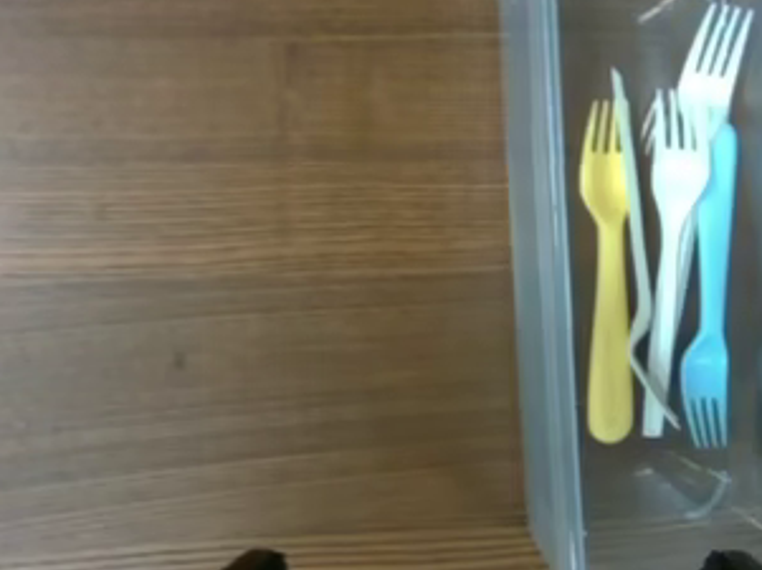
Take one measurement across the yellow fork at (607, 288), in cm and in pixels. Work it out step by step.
True span: about 16.4 cm
Edges: (601, 102), (612, 441)
Apparent span = sqrt((612 - 601)^2 + (441 - 102)^2) = 339 px
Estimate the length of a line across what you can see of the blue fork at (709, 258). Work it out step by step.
True span: about 15.5 cm
Edges: (703, 447), (714, 138)
Apparent span = sqrt((714 - 703)^2 + (447 - 138)^2) = 309 px
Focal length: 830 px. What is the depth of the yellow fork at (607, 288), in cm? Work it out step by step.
Depth = focal length * true span / apparent span = 830 * 16.4 / 339 = 40.2 cm
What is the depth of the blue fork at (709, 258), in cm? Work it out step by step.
Depth = focal length * true span / apparent span = 830 * 15.5 / 309 = 41.6 cm
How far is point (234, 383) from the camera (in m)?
0.36
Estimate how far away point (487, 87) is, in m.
0.38
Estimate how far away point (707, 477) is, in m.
0.42
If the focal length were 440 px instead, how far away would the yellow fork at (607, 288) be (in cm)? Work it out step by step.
Depth = focal length * true span / apparent span = 440 * 16.4 / 339 = 21.3 cm
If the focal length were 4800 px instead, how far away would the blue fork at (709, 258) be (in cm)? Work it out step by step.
Depth = focal length * true span / apparent span = 4800 * 15.5 / 309 = 240.8 cm
